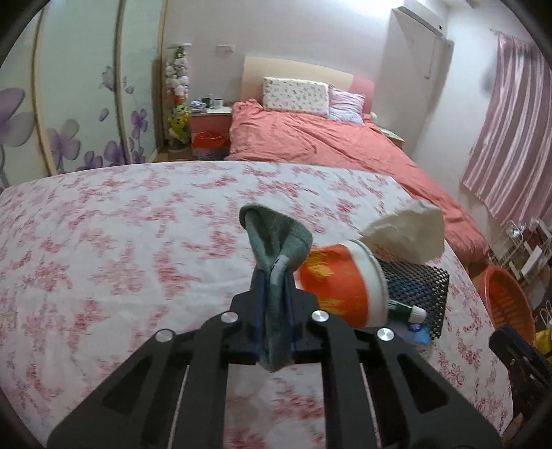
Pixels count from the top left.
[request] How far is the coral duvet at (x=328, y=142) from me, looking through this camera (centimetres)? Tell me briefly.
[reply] That's 127.9 cm.
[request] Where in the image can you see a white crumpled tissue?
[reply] (x=407, y=231)
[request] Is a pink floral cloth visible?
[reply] yes
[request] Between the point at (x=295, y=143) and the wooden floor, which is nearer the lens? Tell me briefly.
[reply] There isn't a wooden floor in this view.
